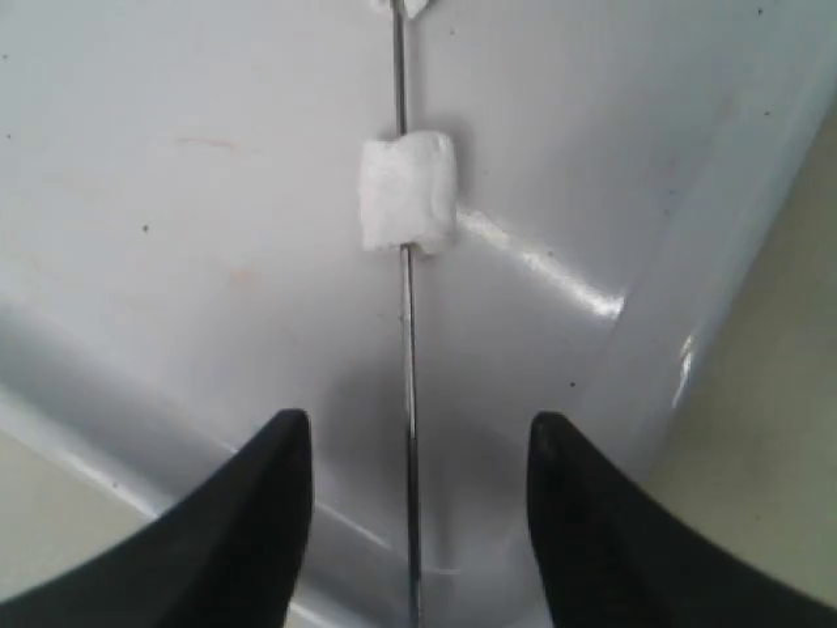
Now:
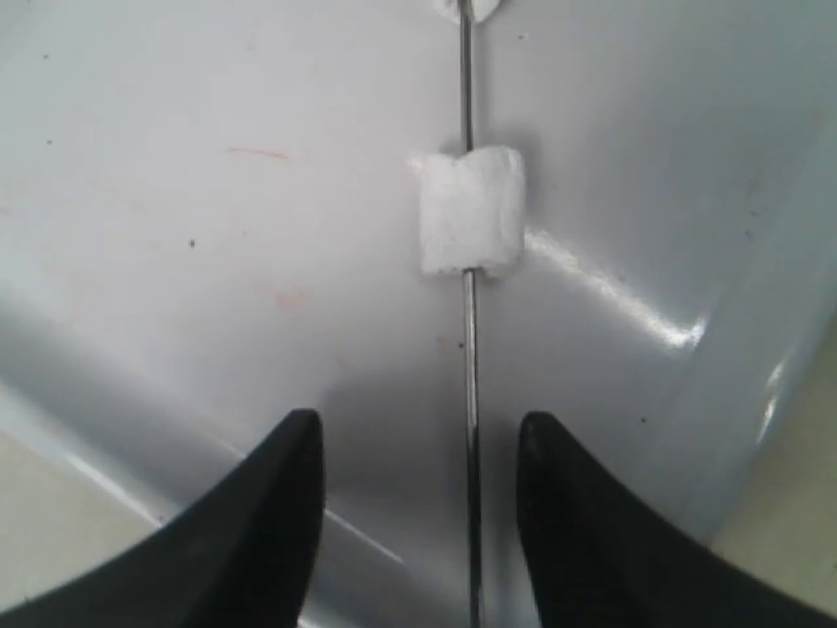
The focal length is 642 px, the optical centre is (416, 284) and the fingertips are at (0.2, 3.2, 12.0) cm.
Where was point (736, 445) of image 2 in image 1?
[654, 406]
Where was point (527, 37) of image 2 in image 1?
[457, 32]
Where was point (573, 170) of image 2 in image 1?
[503, 155]
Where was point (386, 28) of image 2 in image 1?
[323, 25]
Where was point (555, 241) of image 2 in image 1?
[488, 221]
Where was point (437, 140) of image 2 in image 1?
[373, 130]
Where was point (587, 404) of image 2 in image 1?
[522, 371]
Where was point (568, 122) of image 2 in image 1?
[496, 111]
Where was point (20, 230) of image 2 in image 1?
out of view
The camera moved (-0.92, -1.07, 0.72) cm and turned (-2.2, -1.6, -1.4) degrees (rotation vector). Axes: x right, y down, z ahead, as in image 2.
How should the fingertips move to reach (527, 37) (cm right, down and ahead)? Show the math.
Same point in image 1: (457, 32)
Lens distortion: small
With the camera's turn undone = (457, 32) rotated by (2.2, 1.6, 1.4) degrees = (482, 4)
Parallax in x = 482 − 527 = -45 px
Pixels from centre = 482 − 416 = 66 px
Depth = (focal length × move right − pixels from centre × move ahead) ÷ parallax = (642 × (-0.92) − 66 × 0.72) ÷ (-45) = (-590.64 − 47.52) ÷ (-45) = -638.16 ÷ (-45) = 14.2 cm
Right of the camera = (x − centre x) × depth ÷ focal length = (527 − 416) × 14.2 ÷ 642 = 2.5 cm
Down from the camera = (y − centre y) × depth ÷ focal length = (37 − 284) × 14.2 ÷ 642 = -5.5 cm
From the fingertips = (right, down, depth) − fingertips = (2.5, -5.5, 14.2) − (0.2, 3.2, 12.0) = (2.3, -8.7, 2.2) cm
If I closed now, would that point be between the fingertips? no
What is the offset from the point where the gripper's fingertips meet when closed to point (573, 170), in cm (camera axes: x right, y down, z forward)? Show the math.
Same point in image 1: (503, 155)
Lens distortion: small
With the camera's turn undone = (503, 155) rotated by (2.2, 1.6, 1.4) degrees = (526, 131)
Parallax in x = 526 − 573 = -47 px
Pixels from centre = 526 − 416 = 110 px
Depth = (focal length × move right − pixels from centre × move ahead) ÷ parallax = (642 × (-0.92) − 110 × 0.72) ÷ (-47) = (-590.64 − 79.2) ÷ (-47) = -669.84 ÷ (-47) = 14.3 cm
Right of the camera = (x − centre x) × depth ÷ focal length = (573 − 416) × 14.3 ÷ 642 = 3.5 cm
Down from the camera = (y − centre y) × depth ÷ focal length = (170 − 284) × 14.3 ÷ 642 = -2.5 cm
From the fingertips = (right, down, depth) − fingertips = (3.5, -2.5, 14.3) − (0.2, 3.2, 12.0) = (3.3, -5.7, 2.3) cm
If I closed now, would that point be between the fingertips? no
